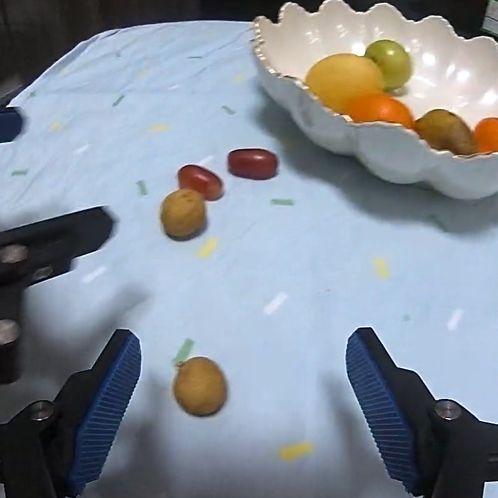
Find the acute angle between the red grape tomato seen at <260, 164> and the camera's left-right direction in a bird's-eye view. 4 deg
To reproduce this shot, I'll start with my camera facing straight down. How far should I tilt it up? 39 deg
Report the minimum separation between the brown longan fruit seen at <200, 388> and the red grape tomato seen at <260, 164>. 13.1 centimetres
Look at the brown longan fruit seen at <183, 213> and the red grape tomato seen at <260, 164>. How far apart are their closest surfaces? 4.5 centimetres
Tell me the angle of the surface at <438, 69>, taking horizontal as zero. 42 deg
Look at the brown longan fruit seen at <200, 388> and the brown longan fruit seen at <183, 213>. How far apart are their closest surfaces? 7.5 centimetres
